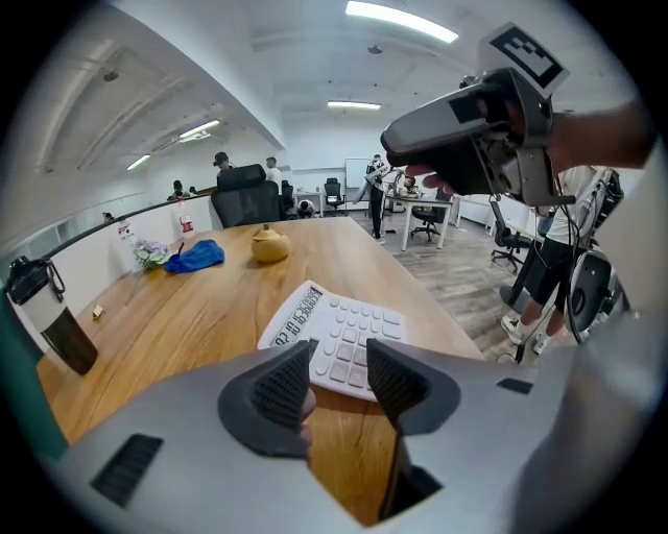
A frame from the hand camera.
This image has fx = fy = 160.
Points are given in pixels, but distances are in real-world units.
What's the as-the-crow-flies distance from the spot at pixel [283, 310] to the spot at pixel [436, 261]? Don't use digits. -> two hundred twenty-five centimetres
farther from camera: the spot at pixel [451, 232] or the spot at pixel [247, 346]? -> the spot at pixel [451, 232]
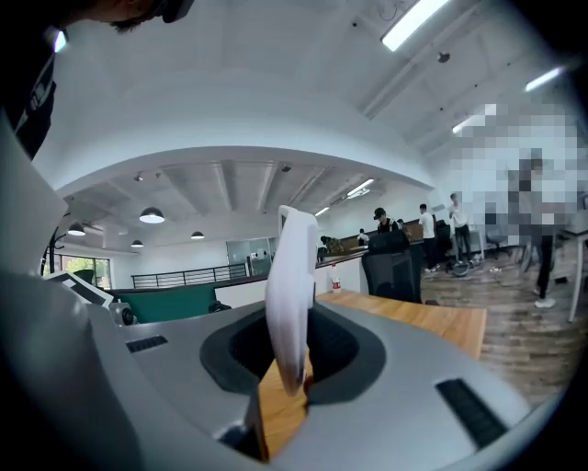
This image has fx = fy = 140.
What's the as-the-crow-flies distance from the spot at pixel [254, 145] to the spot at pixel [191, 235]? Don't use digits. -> five hundred twenty-two centimetres
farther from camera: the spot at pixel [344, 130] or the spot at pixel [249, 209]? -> the spot at pixel [249, 209]
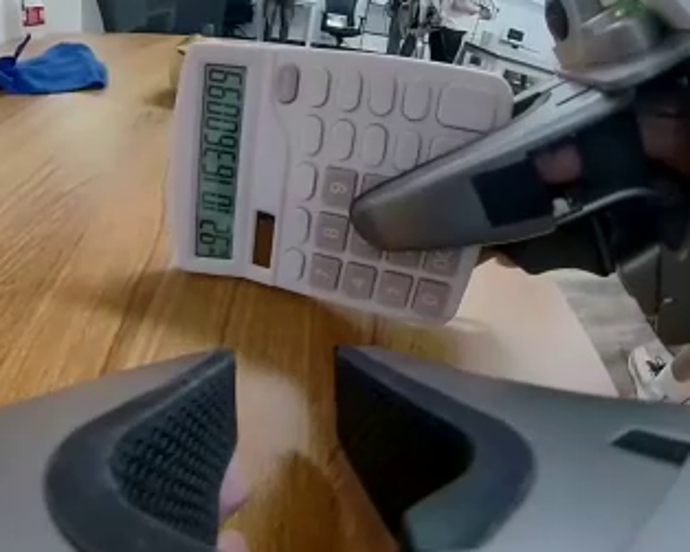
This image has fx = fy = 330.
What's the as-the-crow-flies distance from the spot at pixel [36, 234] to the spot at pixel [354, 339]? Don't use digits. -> twenty centimetres
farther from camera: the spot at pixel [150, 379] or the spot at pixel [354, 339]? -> the spot at pixel [354, 339]
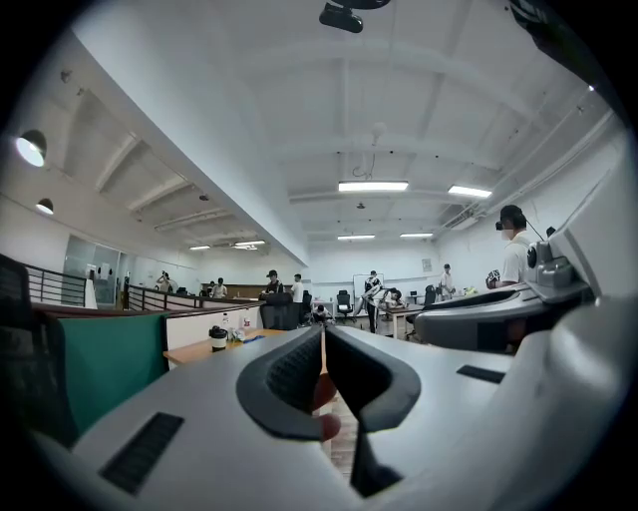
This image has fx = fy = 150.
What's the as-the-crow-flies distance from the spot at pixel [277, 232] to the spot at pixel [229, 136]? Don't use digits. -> one hundred seventy-two centimetres
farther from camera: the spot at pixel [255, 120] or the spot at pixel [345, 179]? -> the spot at pixel [345, 179]
